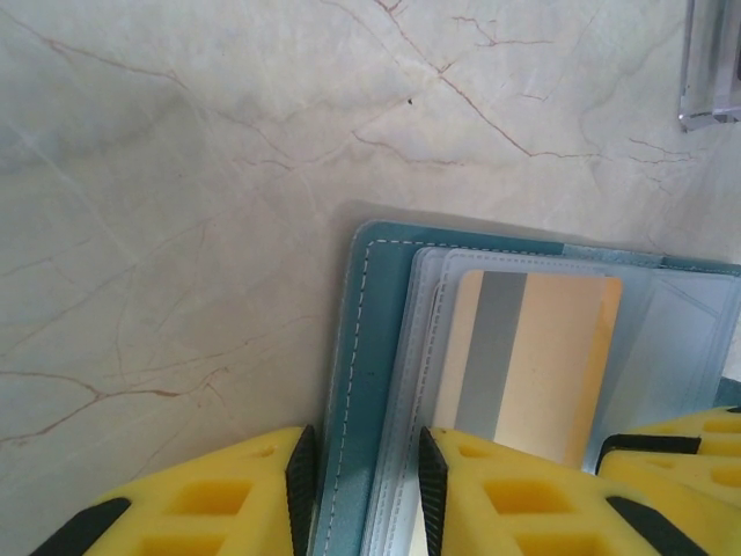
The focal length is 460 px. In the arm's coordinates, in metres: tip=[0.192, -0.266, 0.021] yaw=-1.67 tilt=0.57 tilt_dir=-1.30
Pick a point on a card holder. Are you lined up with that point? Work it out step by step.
Card holder: at (349, 383)
Spot straight below the gripper: (367, 451)
Gap right in the picture: about -0.004 m
Gap up in the picture: about 0.016 m
Picture right, in the arm's axes = (cos(yaw), sin(yaw)) = (cos(-1.67), sin(-1.67)) = (-0.099, -0.995)
Picture up, in the arm's axes = (-sin(yaw), cos(yaw)) = (0.995, -0.099)
Move = gap right * picture right + gap up * picture up = -0.004 * (-0.099, -0.995) + 0.016 * (0.995, -0.099) = (0.016, 0.002) m
New position = tip + move = (0.192, -0.266) + (0.016, 0.002) = (0.208, -0.264) m
Distance to move = sqrt(0.016^2 + 0.002^2) = 0.016 m
Lined up (within 0.02 m)? 0.016 < 0.02, so yes
